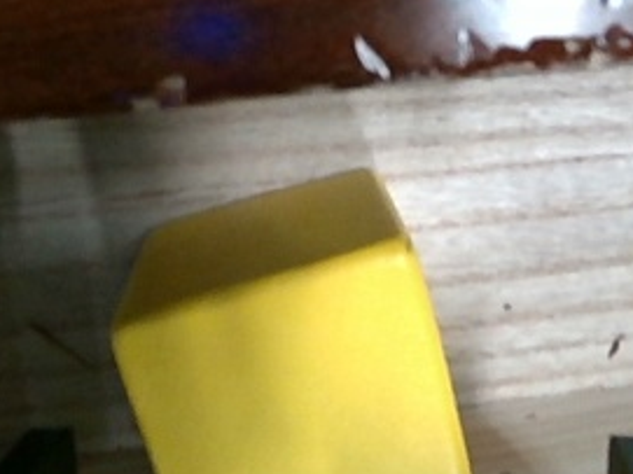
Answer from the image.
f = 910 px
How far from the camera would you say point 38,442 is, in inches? The camera is 5.9 in from point 38,442.
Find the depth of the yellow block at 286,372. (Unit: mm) Estimated at 144 mm.
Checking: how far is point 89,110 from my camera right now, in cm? Approximately 9.5 cm.
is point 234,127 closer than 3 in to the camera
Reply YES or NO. NO.
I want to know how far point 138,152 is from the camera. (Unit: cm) 18.2 cm from the camera.
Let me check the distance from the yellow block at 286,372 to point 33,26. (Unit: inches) ~2.8 in
